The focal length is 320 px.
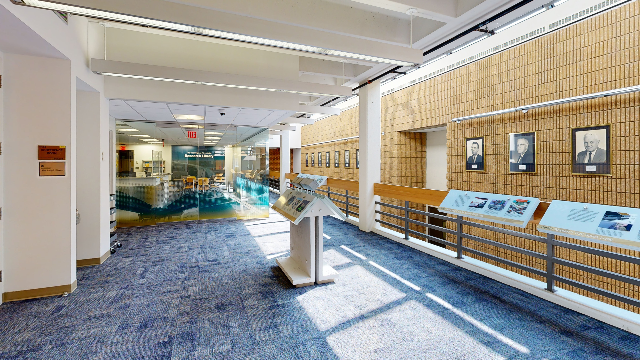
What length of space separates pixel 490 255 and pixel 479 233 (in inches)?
131

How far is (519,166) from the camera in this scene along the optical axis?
19.6 ft

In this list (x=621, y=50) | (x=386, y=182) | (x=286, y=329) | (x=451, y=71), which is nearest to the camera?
(x=286, y=329)

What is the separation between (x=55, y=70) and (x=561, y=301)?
19.8 feet

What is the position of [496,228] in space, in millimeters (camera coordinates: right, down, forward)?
(2160, 592, 3858)

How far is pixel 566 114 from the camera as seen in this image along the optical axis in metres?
5.18

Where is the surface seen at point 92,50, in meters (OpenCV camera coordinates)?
(-3.24, -1.84, 4.64)

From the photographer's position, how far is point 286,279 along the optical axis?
4208 mm

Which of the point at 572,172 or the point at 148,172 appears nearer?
the point at 572,172

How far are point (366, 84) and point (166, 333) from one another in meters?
5.77

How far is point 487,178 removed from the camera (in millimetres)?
6689

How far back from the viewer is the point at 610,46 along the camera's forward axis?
4.62 meters

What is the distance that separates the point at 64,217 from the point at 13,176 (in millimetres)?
640

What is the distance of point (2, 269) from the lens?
3500mm

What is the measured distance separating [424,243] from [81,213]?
5.50 meters

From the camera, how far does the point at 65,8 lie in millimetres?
2682

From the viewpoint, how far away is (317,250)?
4.05m

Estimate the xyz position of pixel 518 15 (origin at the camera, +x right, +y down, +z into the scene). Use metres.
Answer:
(2.31, -1.91, 3.70)

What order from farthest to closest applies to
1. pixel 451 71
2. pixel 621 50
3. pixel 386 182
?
pixel 386 182 > pixel 451 71 > pixel 621 50

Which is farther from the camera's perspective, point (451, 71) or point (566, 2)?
point (451, 71)

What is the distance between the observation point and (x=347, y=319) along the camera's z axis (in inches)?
122

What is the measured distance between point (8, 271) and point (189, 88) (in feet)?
12.4

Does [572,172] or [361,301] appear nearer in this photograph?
[361,301]
